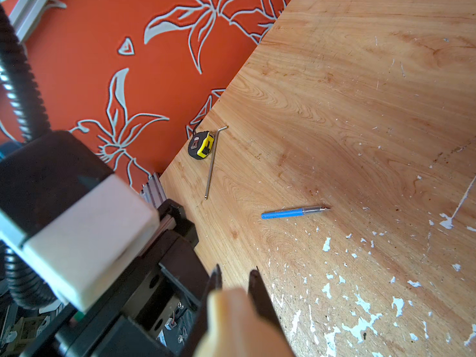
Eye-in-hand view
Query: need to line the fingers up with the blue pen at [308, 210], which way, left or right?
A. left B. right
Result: B
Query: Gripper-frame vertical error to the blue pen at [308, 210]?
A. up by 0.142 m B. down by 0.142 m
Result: B
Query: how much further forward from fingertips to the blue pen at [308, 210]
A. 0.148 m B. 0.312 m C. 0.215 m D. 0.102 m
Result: C
